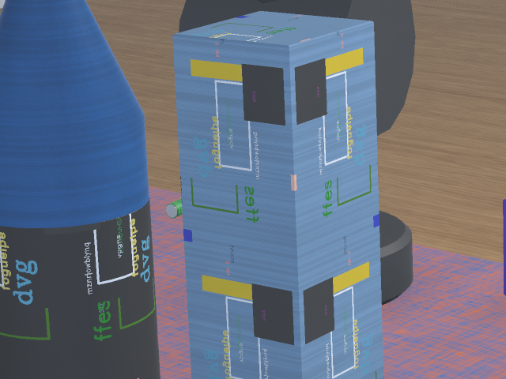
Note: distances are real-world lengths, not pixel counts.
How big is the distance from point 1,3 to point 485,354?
547.3cm

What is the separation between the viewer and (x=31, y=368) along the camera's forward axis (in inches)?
31.13

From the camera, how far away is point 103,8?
6.294m

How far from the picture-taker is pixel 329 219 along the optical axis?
931 mm

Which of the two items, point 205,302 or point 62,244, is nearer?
point 62,244

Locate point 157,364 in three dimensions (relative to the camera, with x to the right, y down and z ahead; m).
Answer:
(-0.041, 0.075, 0.823)

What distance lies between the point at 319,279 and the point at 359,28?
0.406 ft

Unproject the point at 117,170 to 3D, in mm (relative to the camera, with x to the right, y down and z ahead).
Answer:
(-55, -8, 779)

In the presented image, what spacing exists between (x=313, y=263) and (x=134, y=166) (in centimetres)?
16.5

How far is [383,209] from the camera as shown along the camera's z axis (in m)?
3.835

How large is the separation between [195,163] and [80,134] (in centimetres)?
17.8

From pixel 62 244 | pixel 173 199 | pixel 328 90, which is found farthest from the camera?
pixel 173 199

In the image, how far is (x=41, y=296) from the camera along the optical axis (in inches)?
30.74

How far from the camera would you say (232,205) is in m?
0.931

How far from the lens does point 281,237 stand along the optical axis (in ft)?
3.009

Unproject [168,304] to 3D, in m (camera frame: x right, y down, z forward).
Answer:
(-0.051, 0.069, 1.145)

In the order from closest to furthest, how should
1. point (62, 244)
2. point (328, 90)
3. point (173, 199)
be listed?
point (62, 244)
point (328, 90)
point (173, 199)

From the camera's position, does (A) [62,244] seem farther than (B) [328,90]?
No

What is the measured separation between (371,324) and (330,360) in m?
0.038

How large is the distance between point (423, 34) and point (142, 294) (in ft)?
15.966

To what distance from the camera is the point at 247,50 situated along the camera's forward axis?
903 millimetres

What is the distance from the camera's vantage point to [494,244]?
357.5 centimetres

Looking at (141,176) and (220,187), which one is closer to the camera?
(141,176)
